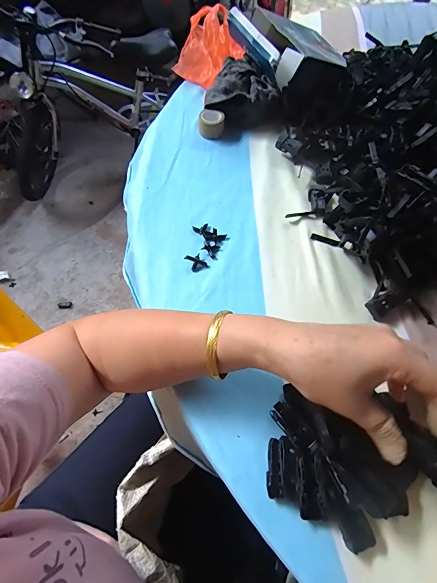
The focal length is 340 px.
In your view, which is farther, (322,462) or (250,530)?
(250,530)

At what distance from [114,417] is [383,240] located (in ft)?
1.613

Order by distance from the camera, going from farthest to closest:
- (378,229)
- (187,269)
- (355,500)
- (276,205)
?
(276,205) > (187,269) > (378,229) > (355,500)

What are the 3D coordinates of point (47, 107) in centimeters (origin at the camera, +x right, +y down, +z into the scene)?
(-65.6, -70.5, 132.0)

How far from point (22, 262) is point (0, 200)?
42.5 cm

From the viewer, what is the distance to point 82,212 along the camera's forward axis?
159.0cm

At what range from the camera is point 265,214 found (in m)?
0.434

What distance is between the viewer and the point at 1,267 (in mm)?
1421

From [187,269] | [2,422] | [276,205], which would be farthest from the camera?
[276,205]

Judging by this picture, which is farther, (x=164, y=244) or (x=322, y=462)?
(x=164, y=244)

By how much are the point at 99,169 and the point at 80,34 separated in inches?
28.75

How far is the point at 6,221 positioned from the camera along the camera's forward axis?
1.545 m

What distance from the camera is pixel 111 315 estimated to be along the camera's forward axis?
12.67 inches

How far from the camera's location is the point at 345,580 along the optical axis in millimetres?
256

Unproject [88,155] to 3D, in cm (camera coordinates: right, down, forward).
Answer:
(-66.3, -69.5, 175.5)

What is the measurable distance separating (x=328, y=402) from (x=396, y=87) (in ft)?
1.531

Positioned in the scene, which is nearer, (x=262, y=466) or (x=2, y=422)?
(x=2, y=422)

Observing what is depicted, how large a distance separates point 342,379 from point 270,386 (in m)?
0.112

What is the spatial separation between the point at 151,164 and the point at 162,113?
0.395 ft

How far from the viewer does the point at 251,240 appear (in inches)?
16.36

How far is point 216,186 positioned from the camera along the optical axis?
0.463 metres

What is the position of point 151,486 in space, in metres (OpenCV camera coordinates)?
(-0.089, 0.260, 0.461)

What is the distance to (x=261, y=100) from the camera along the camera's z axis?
49.1cm
